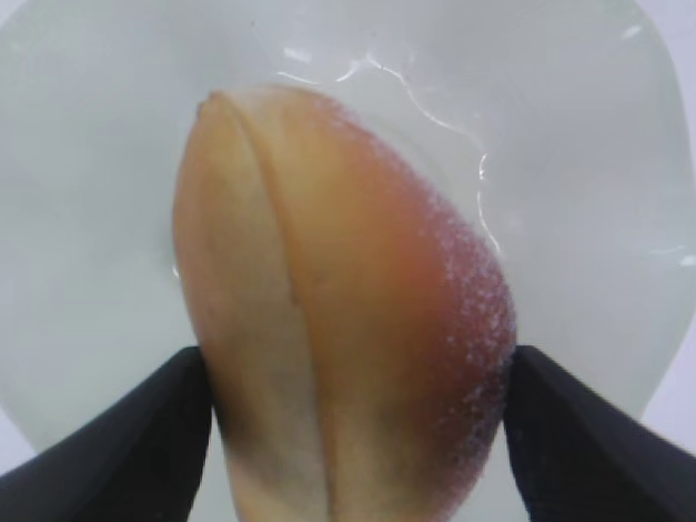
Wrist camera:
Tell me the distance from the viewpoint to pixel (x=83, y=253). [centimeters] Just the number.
17.7
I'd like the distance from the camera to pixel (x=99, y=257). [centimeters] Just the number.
18.1
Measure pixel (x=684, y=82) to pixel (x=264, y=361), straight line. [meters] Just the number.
0.207
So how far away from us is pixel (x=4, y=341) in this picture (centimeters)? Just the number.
17.9
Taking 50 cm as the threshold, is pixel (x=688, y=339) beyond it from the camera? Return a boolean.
False
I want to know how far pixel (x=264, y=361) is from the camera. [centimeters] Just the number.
9.4
